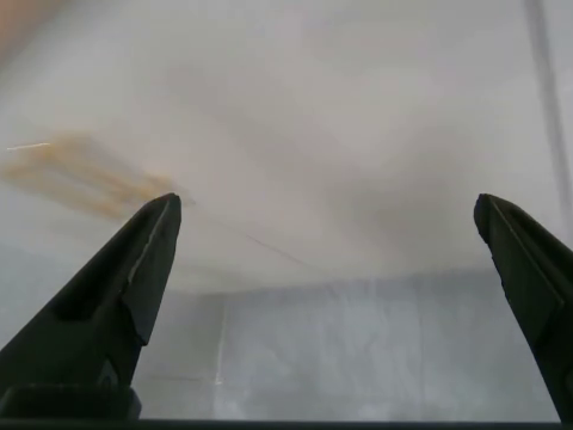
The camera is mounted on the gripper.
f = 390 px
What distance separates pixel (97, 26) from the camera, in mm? That's 195 millimeters.
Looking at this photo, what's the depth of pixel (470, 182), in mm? Around 291 millimeters.
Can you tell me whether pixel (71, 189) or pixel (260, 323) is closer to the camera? Pixel (71, 189), I think.
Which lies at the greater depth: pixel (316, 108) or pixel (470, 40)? I'd go with pixel (316, 108).
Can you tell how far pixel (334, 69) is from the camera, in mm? Pixel (334, 69) sits about 204 millimeters away.
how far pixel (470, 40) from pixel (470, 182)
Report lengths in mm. roughly 140 millimeters
